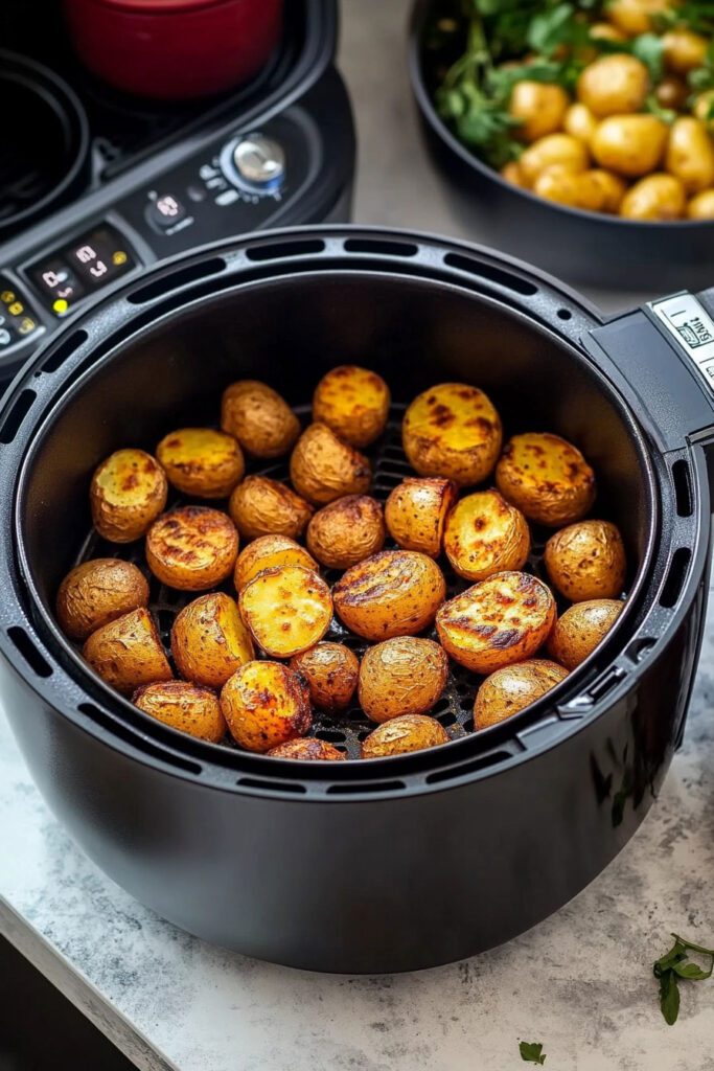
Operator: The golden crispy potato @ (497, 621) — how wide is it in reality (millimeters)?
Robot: 33
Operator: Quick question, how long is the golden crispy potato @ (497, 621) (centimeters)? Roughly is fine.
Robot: 5
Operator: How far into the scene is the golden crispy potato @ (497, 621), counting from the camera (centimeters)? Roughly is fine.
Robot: 73
